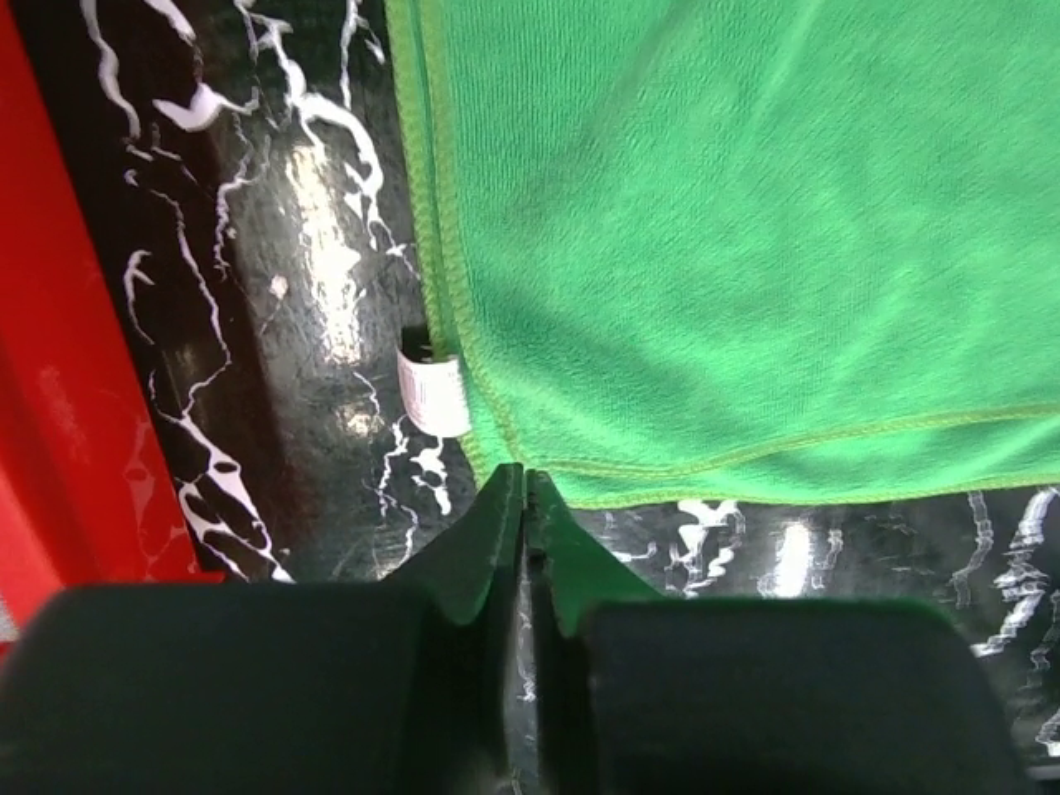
Of the white label and the red tray, which lies nearer to the camera? Answer: red tray
Estimate the true distance between the red tray seen at (x=68, y=414) and the bright green towel seen at (x=746, y=232). Use metres. Just the number. Answer: 0.175
From this photo, how wide is the white label (metres)? Just the number. Answer: 0.019
Give me the depth of the bright green towel. Use metres. Just the number. Answer: 0.178
